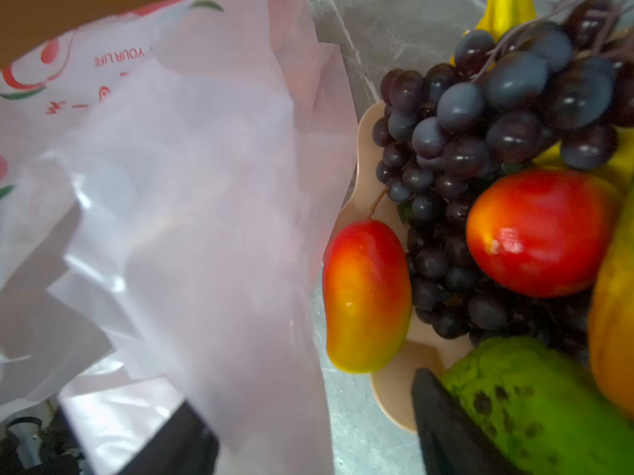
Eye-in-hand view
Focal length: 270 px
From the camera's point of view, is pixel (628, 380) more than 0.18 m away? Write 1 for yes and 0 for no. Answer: 0
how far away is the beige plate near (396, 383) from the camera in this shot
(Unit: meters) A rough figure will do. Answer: 0.15 m.
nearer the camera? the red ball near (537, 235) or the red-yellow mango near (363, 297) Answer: The red ball.
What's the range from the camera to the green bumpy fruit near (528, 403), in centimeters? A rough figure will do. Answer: 9 cm.
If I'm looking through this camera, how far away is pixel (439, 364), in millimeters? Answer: 171 mm.
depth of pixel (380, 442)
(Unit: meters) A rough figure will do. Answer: 0.21 m.
